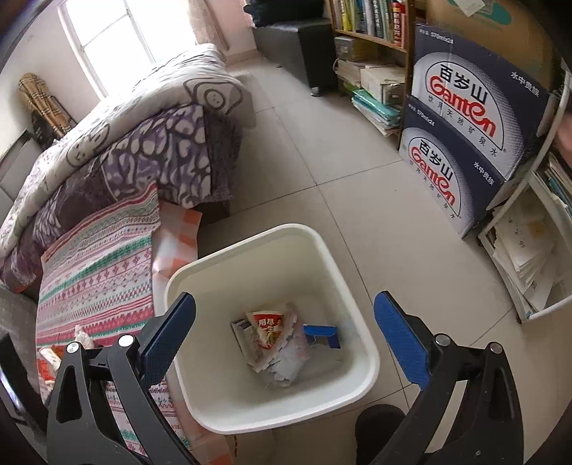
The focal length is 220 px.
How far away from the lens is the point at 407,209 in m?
0.556

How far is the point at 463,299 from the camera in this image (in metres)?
0.402

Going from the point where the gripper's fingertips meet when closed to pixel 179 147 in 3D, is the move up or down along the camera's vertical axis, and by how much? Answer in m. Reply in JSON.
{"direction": "up", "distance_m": 0.210}

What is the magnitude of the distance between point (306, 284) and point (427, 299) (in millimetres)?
305

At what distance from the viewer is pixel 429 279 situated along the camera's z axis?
1.483 feet

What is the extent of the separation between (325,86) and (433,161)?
697 mm

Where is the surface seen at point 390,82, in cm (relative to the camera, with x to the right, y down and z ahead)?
(33.0, -48.3, 52.2)

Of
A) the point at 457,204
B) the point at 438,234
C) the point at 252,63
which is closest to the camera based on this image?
the point at 457,204

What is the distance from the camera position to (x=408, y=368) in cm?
6.5

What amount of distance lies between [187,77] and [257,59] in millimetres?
1754

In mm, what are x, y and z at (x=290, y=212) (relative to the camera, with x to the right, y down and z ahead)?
(10, -60, 623)

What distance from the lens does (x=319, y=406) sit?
6.86 inches

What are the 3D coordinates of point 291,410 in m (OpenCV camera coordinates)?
(0.005, 0.200, 0.190)

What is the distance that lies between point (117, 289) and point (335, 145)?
0.764 metres

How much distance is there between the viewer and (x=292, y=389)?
0.351 meters

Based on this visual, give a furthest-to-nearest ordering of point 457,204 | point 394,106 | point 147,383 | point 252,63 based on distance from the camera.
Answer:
point 252,63 → point 394,106 → point 457,204 → point 147,383

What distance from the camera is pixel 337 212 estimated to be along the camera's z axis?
0.595 metres

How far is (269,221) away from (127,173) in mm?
401

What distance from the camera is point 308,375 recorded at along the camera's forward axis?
0.383 m

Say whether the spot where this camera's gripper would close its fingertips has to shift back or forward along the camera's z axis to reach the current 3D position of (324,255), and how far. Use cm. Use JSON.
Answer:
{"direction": "forward", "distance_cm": 12.2}

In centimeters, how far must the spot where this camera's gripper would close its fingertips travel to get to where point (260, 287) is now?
24.4

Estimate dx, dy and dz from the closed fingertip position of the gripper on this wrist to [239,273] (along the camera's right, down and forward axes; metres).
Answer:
(-0.069, 0.021, 0.183)

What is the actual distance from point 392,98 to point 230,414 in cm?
85.7

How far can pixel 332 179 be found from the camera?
657mm

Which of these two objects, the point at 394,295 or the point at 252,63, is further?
the point at 252,63

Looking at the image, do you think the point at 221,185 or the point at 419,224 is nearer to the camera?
the point at 221,185

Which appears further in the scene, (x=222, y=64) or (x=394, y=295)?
(x=222, y=64)
